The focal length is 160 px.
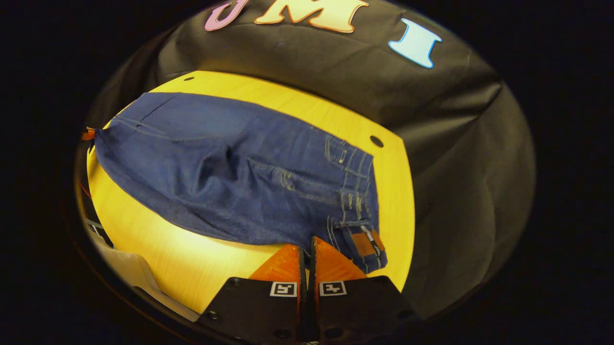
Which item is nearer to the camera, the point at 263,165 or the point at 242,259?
the point at 242,259

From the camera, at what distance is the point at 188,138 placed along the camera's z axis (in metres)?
0.23

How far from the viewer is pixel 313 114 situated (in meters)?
0.40

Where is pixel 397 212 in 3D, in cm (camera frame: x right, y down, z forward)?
(20.6, 9.5, 29.9)

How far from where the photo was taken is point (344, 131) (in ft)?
1.30

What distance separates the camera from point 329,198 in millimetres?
255

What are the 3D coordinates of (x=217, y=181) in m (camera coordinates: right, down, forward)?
(-0.137, 0.008, 0.205)

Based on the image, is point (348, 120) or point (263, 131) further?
point (348, 120)

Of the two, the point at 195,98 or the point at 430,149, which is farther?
the point at 430,149

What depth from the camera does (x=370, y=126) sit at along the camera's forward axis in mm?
471

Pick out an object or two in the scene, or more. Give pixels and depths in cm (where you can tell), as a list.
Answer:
- booth wall (455,158)
- waist (357,191): 27.8 cm

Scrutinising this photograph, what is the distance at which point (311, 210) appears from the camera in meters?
0.23

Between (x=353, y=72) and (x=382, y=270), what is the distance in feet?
1.93

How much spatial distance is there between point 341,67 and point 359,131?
0.816 ft

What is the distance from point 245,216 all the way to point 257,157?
0.397ft

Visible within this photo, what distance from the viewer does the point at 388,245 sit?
24.5 centimetres

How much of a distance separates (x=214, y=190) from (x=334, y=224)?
7.62 inches

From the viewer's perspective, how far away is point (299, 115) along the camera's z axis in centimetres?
37.5
